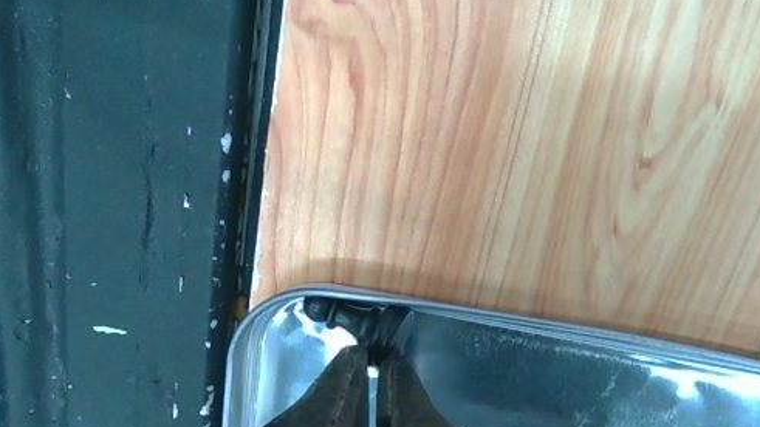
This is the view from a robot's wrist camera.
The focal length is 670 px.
Q: How far are the fingers' ends from the silver tray at (550, 389)?
[a] 42 millimetres
[b] 10 millimetres
[c] 20 millimetres
A: [a] 42 millimetres
